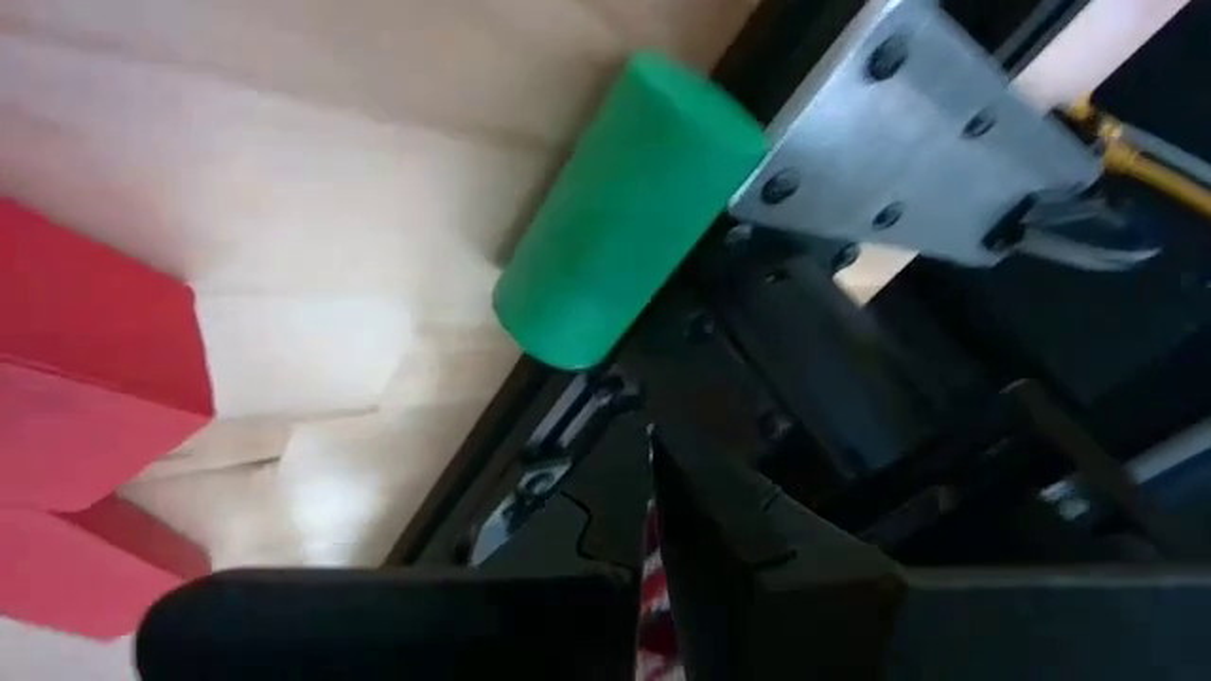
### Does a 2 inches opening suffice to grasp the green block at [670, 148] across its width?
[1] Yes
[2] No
1

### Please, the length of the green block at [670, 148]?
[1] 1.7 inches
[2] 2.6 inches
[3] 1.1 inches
2

